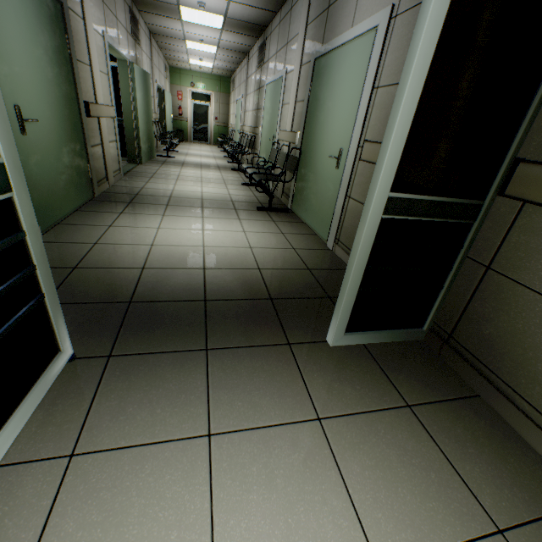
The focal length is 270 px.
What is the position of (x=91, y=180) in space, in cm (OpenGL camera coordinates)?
(-248, 124, -374)

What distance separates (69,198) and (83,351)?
249cm

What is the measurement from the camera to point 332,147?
10.6 feet

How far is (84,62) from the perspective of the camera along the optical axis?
3.53m

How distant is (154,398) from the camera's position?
126 centimetres

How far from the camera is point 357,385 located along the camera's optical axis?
1470 mm

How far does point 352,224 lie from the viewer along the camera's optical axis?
9.26ft

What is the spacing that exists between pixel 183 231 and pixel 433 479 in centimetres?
295

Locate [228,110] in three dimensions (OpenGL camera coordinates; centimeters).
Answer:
(-233, 873, -1473)

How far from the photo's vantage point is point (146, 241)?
9.09 feet

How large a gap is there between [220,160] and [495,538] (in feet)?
33.5

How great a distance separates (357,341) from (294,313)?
18.7 inches

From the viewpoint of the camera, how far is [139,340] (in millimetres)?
1560

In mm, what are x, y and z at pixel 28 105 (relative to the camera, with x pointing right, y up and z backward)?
(-2118, 1445, -2365)

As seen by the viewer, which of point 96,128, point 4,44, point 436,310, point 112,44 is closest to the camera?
point 436,310

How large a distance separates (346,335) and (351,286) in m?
0.37

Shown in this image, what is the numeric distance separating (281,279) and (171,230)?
4.98 feet

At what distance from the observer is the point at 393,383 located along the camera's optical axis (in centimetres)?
152

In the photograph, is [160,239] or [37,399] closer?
[37,399]

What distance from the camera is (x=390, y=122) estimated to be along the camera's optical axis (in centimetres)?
118

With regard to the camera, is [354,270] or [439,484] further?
[354,270]

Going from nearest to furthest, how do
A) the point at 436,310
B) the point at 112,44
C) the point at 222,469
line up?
the point at 222,469, the point at 436,310, the point at 112,44

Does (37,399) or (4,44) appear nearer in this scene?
(37,399)
